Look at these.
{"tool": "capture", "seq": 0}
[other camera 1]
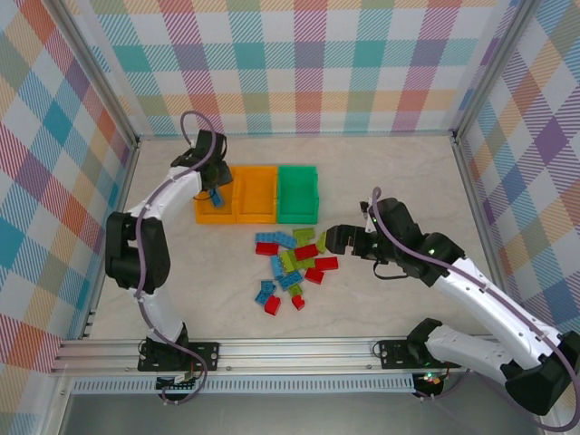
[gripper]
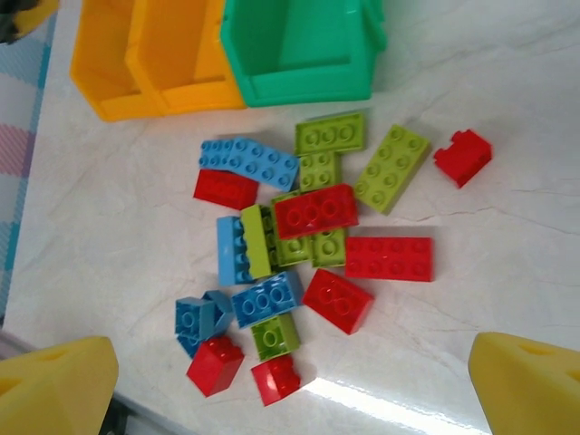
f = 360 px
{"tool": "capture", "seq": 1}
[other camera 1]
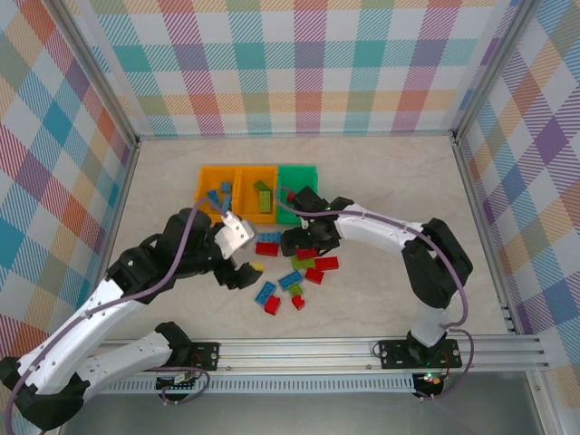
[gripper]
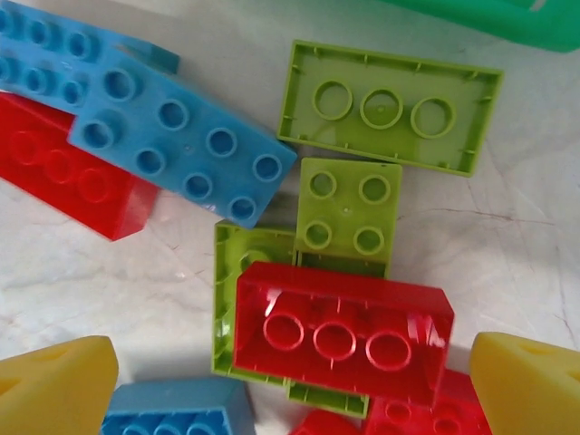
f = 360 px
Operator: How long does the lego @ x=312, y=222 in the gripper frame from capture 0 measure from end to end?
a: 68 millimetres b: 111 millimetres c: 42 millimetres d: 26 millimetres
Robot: a
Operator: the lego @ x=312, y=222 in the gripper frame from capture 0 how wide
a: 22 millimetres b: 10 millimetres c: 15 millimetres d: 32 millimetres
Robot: d
